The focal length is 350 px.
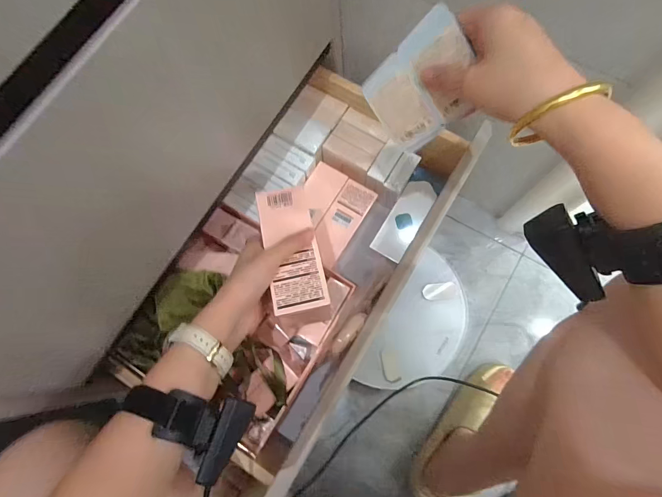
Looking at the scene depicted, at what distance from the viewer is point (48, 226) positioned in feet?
0.791

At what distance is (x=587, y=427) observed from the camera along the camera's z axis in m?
0.257

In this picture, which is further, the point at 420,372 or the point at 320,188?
the point at 420,372

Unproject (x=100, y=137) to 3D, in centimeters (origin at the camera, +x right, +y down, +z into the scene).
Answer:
(-17.2, -8.2, 26.5)

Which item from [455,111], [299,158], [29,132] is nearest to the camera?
[29,132]

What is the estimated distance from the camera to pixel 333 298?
468 mm

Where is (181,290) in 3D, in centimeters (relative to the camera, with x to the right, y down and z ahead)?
(-19.0, 5.4, 44.6)

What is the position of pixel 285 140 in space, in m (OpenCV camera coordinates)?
(-0.072, -0.172, 0.564)

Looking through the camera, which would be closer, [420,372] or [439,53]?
[439,53]

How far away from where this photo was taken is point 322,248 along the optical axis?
543 mm

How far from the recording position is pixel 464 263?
0.672 m

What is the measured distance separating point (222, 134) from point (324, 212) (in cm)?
21.4

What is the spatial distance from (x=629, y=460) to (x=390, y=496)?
0.450 meters

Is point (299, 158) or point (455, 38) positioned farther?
point (299, 158)

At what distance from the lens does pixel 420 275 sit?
0.643 meters

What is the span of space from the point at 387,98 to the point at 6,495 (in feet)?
1.516

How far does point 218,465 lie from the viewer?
28.7 centimetres

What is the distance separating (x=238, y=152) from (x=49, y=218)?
0.217 m

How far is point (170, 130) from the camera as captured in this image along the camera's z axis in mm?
323

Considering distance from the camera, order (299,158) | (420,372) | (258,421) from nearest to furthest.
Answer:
(258,421)
(299,158)
(420,372)

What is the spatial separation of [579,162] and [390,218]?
34.6 centimetres

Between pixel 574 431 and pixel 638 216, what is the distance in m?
0.176

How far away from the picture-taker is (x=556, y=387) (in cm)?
28.8
